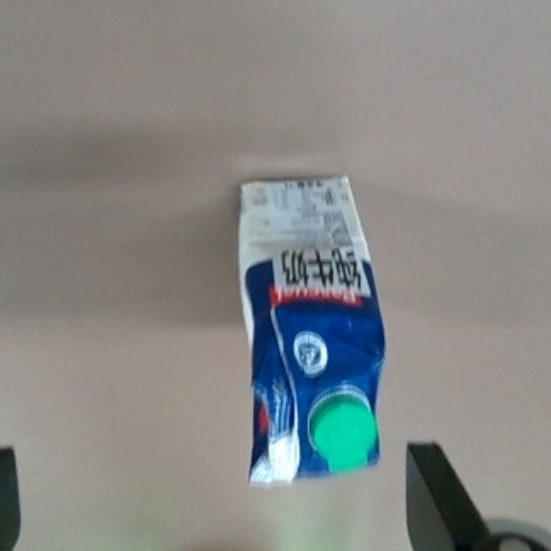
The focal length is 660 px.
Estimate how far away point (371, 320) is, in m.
0.316
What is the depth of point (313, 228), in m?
0.395
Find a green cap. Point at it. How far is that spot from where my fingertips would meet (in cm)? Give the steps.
Where the fingertips would meet: pixel (212, 454), depth: about 16.4 cm
Green cap: pixel (344, 424), depth: about 29.5 cm
Forward = object depth - fingertip depth = 29.5 - 16.4 = 13.1 cm
Right of the fingertips: about 5.0 cm
Down from the fingertips: about 3.4 cm
Total distance = sqrt(forward^2 + right^2 + down^2) = sqrt(13.1^2 + 5.0^2 + 3.4^2) = 14.4 cm
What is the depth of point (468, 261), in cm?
49.9
